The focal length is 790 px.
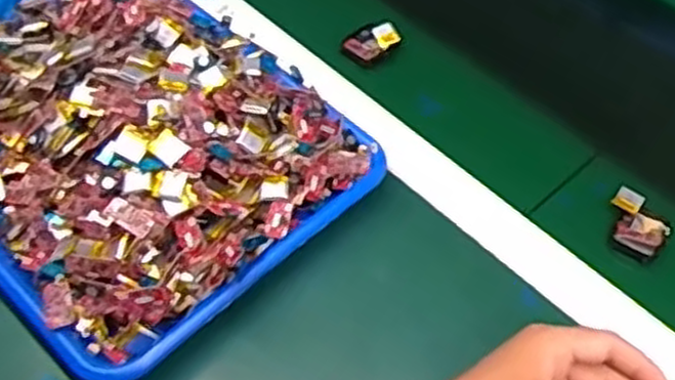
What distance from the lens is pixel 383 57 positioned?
0.668 meters

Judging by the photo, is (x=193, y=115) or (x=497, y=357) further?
(x=193, y=115)

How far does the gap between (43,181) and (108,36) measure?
0.411ft

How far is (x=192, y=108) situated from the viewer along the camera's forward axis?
0.544 metres

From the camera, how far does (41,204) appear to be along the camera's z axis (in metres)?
0.527

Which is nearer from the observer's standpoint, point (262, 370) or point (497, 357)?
point (497, 357)

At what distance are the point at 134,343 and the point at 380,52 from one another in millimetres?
313

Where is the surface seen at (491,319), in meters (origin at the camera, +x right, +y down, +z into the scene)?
(0.104, 0.087, 0.525)

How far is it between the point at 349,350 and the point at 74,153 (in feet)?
0.728

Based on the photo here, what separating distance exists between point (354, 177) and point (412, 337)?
0.118 metres

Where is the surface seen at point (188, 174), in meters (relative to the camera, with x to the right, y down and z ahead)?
(-0.094, -0.010, 0.524)

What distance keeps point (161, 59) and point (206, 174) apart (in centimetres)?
10.7

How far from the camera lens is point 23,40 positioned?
1.992ft

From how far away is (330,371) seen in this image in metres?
0.528

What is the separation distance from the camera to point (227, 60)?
588 mm

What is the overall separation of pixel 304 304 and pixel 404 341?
0.071m

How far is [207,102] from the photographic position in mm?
557

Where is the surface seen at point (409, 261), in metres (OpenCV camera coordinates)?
(0.050, 0.049, 0.545)

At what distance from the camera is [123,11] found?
60.8cm

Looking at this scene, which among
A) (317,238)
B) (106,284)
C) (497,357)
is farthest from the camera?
(317,238)

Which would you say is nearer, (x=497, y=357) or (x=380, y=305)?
(x=497, y=357)

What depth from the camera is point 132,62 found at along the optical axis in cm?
57.3

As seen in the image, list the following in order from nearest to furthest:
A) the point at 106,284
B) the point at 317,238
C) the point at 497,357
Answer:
the point at 497,357 < the point at 106,284 < the point at 317,238
